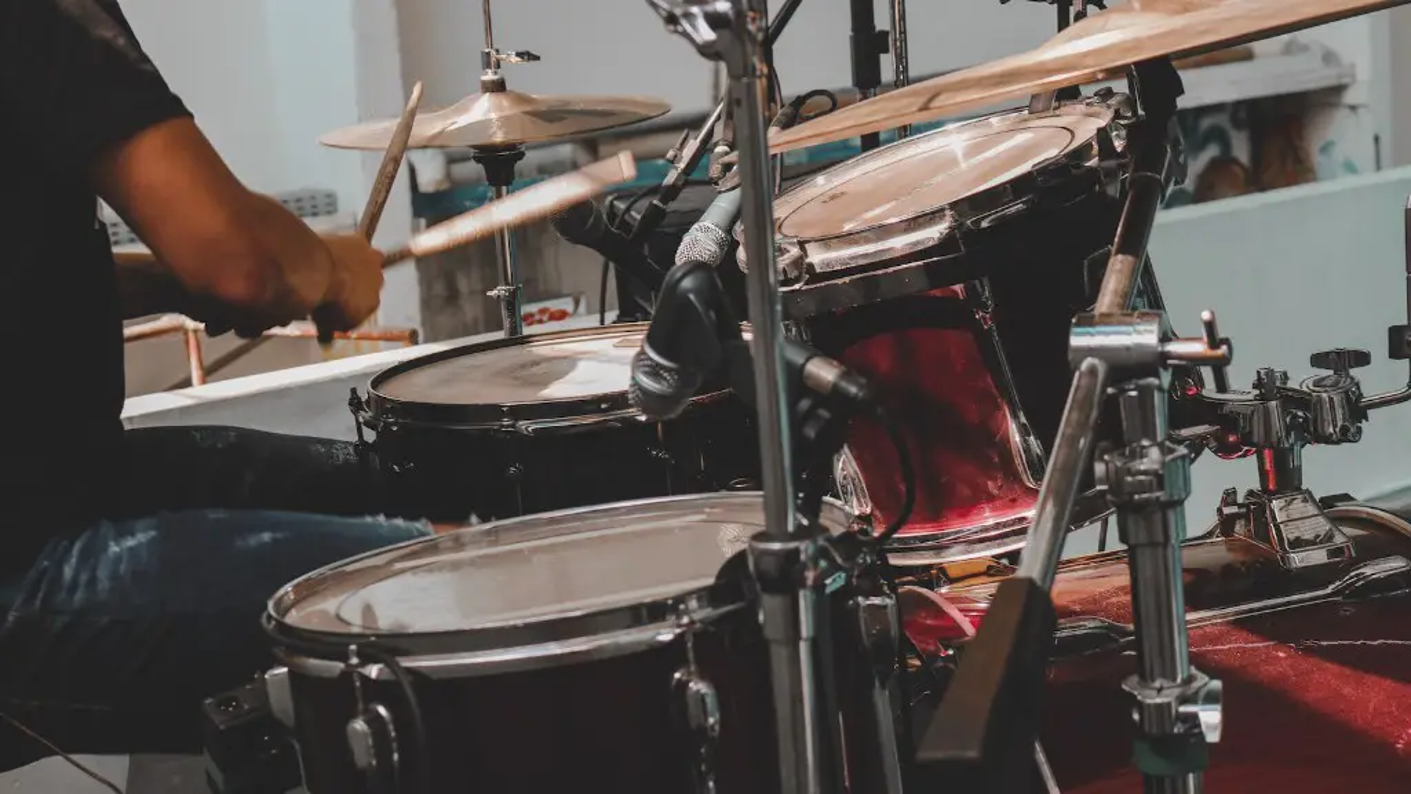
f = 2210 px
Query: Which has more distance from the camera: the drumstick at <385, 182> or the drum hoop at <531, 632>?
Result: The drumstick is deeper.
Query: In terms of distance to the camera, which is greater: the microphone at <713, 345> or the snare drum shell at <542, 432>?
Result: The farther one is the snare drum shell.
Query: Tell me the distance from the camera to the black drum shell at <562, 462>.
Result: Around 1.86m.
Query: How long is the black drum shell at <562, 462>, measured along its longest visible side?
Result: About 0.32m.
